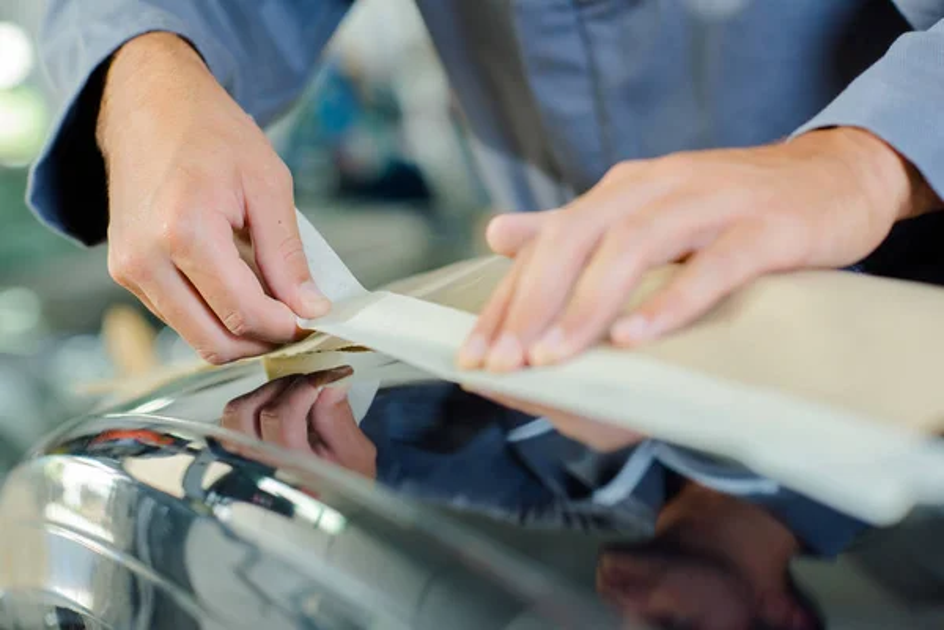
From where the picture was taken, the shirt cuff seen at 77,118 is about 596 mm away.
